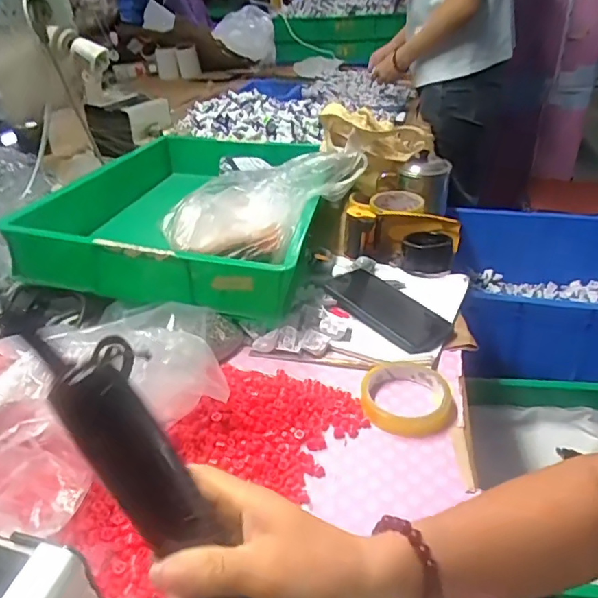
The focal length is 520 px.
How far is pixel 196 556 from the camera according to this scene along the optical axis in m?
0.247

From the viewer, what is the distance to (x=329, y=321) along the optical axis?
642mm

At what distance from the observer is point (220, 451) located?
469 mm

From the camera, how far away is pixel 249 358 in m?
0.624

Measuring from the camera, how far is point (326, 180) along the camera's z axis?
0.809 m

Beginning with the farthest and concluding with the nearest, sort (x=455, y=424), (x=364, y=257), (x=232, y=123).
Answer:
1. (x=232, y=123)
2. (x=364, y=257)
3. (x=455, y=424)

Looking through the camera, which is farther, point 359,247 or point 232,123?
point 232,123

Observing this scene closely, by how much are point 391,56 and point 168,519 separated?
79.87 inches

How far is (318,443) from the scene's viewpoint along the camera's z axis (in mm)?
497

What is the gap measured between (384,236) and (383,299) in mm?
170

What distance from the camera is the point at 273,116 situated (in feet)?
4.322

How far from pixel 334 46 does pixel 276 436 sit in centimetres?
262.7

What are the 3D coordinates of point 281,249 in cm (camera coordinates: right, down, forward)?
(-2.5, -7.1, 74.2)

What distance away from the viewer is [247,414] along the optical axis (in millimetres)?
505

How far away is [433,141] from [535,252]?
1.416 ft

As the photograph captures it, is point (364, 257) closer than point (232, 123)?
Yes

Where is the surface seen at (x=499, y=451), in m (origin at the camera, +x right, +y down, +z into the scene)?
(0.353, 0.268, 0.910)

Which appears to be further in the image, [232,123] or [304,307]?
[232,123]

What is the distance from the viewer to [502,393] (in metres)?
0.922

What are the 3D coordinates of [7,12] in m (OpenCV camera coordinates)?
(-0.496, -0.489, 0.880)

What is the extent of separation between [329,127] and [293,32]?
1692 mm

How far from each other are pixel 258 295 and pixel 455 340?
24.5 centimetres

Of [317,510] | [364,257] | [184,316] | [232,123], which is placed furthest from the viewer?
[232,123]
